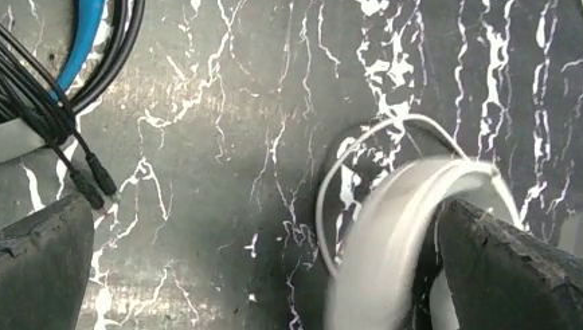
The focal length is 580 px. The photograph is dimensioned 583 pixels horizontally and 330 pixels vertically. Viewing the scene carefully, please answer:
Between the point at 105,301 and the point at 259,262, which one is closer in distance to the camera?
the point at 105,301

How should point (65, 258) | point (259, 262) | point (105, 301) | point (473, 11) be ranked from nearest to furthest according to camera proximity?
point (65, 258) < point (105, 301) < point (259, 262) < point (473, 11)

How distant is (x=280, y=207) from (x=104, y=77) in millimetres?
145

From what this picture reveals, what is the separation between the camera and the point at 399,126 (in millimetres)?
445

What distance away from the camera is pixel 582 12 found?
538mm

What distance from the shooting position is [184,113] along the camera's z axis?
367 millimetres

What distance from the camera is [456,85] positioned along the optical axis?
47.0 cm

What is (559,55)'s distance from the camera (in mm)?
525

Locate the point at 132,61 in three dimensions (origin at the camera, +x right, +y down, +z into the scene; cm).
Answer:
(-9.8, -6.4, 35.1)

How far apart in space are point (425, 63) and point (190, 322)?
26.0cm

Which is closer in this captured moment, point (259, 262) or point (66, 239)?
point (66, 239)

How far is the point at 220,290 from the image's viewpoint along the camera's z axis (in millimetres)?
382

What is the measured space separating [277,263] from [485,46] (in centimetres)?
25.3

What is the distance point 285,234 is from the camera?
0.40 metres

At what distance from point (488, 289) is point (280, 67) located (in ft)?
0.97

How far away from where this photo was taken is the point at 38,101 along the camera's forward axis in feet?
0.90

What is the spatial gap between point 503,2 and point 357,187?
212 mm

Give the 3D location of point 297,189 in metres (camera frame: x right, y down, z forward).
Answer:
(0.004, 0.017, 0.406)

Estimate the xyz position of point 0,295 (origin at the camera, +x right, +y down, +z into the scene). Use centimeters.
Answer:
(-5.0, 2.3, 9.9)

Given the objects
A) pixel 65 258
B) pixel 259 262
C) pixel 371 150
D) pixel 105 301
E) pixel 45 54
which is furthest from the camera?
pixel 371 150

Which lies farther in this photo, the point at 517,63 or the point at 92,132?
the point at 517,63

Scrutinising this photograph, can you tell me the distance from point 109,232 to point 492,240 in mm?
277

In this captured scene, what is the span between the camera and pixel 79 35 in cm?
30.1
